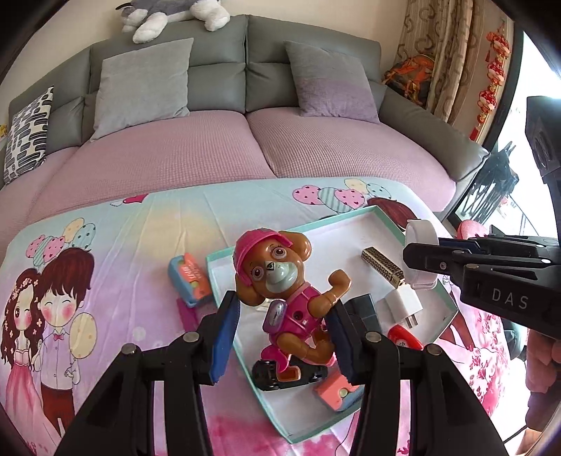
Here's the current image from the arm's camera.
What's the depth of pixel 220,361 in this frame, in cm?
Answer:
about 7 cm
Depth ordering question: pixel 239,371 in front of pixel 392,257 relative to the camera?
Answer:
yep
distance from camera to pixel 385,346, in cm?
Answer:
about 7 cm
